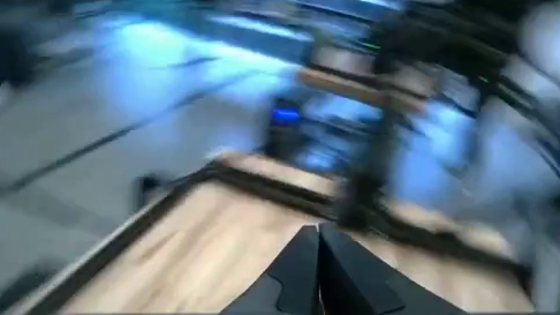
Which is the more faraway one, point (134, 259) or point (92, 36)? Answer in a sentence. When point (134, 259) and point (92, 36) are compared by camera distance, the farther is point (92, 36).
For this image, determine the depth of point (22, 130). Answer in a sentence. Point (22, 130) sits 2.60 m from the camera.
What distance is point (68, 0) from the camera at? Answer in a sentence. Point (68, 0) has a depth from the camera of 4.26 m.
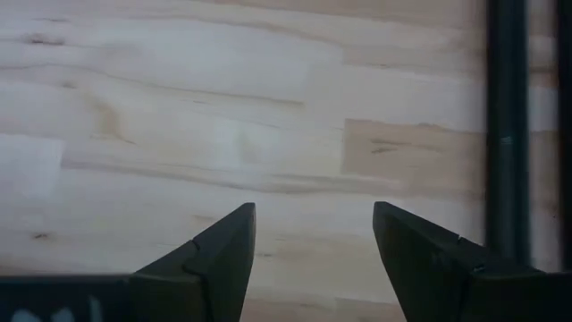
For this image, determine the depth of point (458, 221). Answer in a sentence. Point (458, 221) sits 0.21 m from the camera.
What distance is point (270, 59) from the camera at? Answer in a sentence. Point (270, 59) has a depth from the camera of 0.24 m.
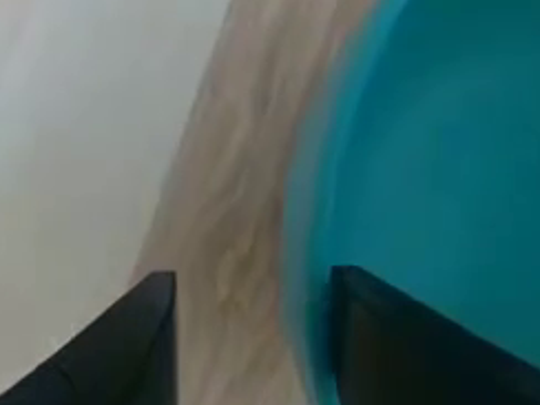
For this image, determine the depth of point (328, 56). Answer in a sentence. Point (328, 56) sits 0.18 m from the camera.
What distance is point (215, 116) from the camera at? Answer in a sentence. Point (215, 116) has a depth from the camera of 0.17 m.
